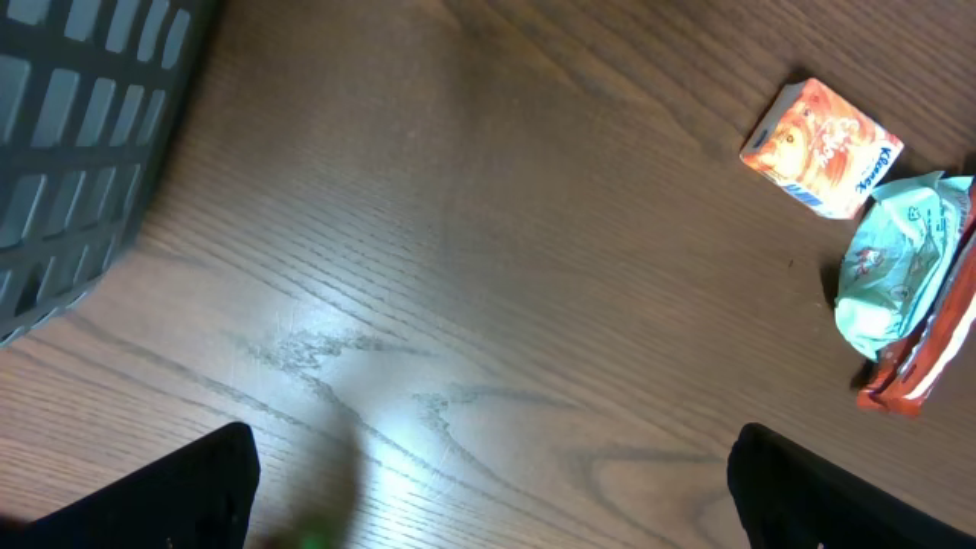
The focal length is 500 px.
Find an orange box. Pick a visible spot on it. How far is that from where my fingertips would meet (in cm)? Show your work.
Where the fingertips would meet: at (486, 450), depth ≈ 9.5 cm
Orange box: at (821, 150), depth ≈ 28.3 cm
Ahead = object depth - fingertip depth = 28.3 - 9.5 = 18.8 cm
Right of the fingertips ≈ 19.1 cm
Down from the fingertips ≈ -10.6 cm
Distance = √(ahead² + right² + down²) = √(18.8² + 19.1² + (-10.6)²) = 28.8 cm
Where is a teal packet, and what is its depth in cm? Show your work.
Position in the image: (895, 264)
Edge pixels: (858, 349), (936, 172)
Size in the image = √((936 - 858)² + (349 - 172)²) = 193 px
Actual size ≈ 12.0 cm
Distance from the camera = focal length · actual size / size in the image = 500 · 12.0 / 193 = 31.1 cm
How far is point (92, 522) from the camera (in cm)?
6.2
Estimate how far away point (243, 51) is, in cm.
26.9
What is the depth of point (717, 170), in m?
0.310
